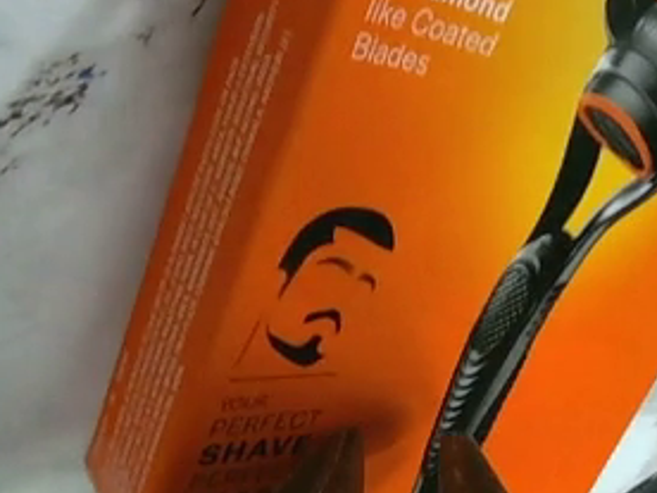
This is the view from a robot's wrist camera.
which one is more distant point x=332, y=134 or point x=265, y=487
Tell me briefly. Answer: point x=265, y=487
What's the distance from my viewpoint to point x=58, y=32? Roughly is fine. Tell me briefly. Answer: Roughly 5 inches.
Distance from camera to point x=58, y=417: does it exceed 10 inches? Answer: No
I need to know: is point x=5, y=72 over 9.8 inches from the camera? Answer: No
How far away does point x=358, y=448 sit from the point where this was shot? Roughly is fine. Answer in a sentence. Answer: That's 6 inches.
